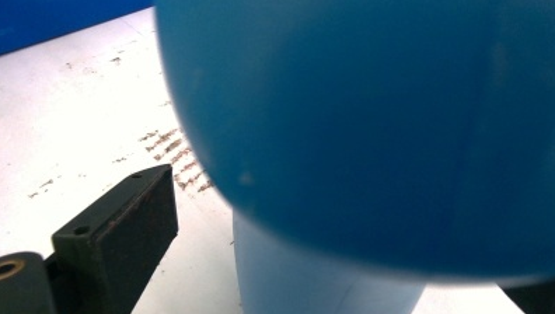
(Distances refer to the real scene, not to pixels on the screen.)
Query: how far the spot at pixel column 217, row 293 from the spot at pixel column 121, row 83
Result: 206 millimetres.
Query: how far the spot at pixel column 126, row 139 from the spot at pixel column 41, row 117
Result: 79 millimetres.
Query: how far the spot at pixel column 154, row 281 from the spot at pixel column 49, row 213
Result: 83 millimetres.
Query: What distance separates the spot at pixel column 49, row 213 from the camera?
Result: 184 millimetres.
Query: Is it the case that the spot at pixel column 126, row 139 lies farther from the camera than the spot at pixel column 154, row 281?
Result: Yes.
